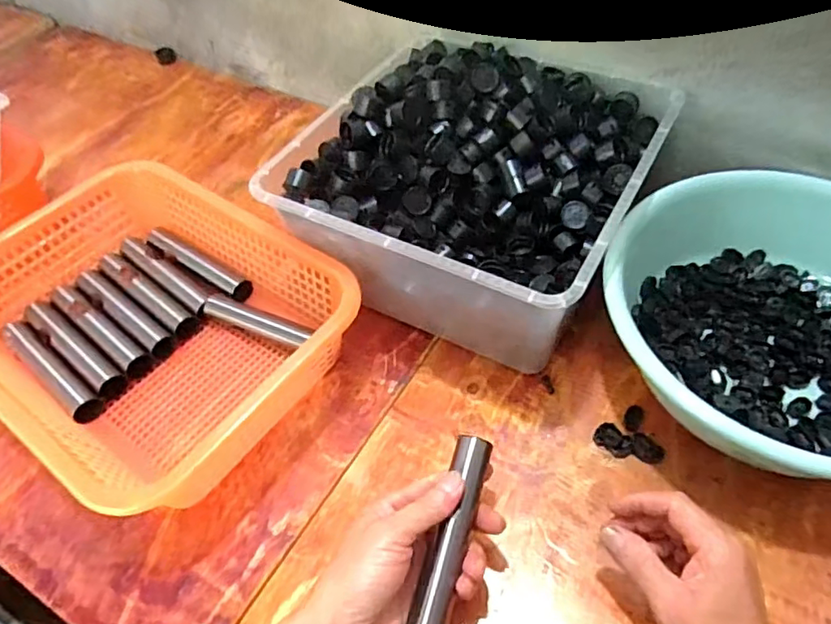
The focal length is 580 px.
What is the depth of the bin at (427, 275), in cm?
56.3
